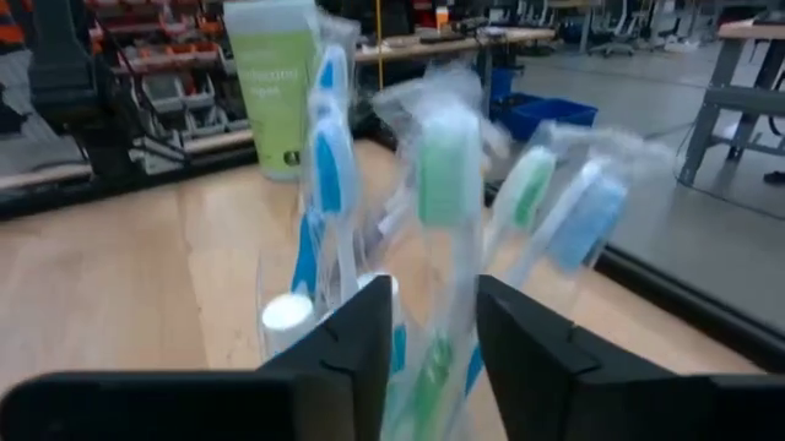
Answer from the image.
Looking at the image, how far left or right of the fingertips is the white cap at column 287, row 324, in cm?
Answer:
5.5 centimeters left.
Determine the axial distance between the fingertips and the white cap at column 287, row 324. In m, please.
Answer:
0.044 meters.
